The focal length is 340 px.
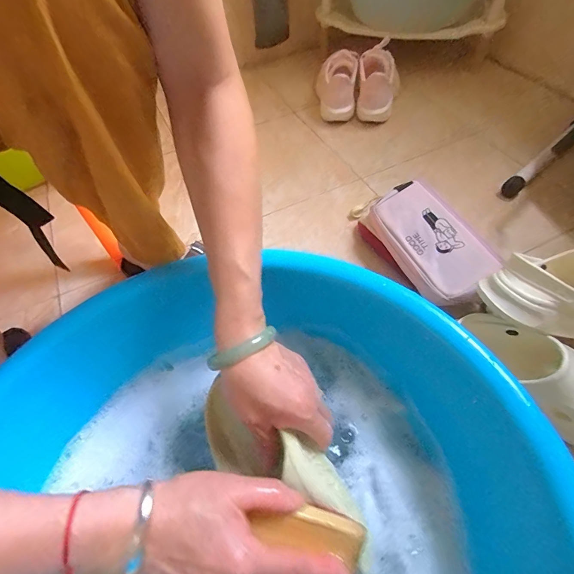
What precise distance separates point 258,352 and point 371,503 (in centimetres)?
19.5

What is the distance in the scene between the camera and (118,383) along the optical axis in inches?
16.08

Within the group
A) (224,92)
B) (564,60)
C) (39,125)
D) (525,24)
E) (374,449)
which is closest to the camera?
(39,125)

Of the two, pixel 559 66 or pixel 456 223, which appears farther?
pixel 559 66

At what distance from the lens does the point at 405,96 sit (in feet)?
2.952

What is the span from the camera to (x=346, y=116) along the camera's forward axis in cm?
79.0

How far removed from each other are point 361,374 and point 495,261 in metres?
0.247

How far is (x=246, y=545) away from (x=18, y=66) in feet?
1.049

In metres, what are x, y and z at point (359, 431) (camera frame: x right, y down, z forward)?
(0.079, 0.157, 0.369)

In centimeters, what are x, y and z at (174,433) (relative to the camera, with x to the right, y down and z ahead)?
(-12.4, 16.3, 37.5)

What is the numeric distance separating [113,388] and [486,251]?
52.0cm

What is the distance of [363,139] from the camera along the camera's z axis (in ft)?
2.521

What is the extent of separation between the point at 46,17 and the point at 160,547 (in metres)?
0.310

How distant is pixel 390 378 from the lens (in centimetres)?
37.7

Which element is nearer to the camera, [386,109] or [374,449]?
[374,449]

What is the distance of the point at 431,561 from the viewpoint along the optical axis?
30.2cm

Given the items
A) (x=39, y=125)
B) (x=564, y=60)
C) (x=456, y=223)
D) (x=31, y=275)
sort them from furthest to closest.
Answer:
1. (x=564, y=60)
2. (x=31, y=275)
3. (x=456, y=223)
4. (x=39, y=125)

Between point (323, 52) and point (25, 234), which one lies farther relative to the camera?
point (323, 52)

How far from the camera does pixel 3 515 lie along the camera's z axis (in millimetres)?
200

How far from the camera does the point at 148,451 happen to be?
365 millimetres

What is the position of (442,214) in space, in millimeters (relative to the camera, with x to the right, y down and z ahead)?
(236, -111, 514)

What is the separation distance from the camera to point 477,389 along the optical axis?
11.69 inches

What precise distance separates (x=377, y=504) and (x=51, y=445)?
13.49 inches
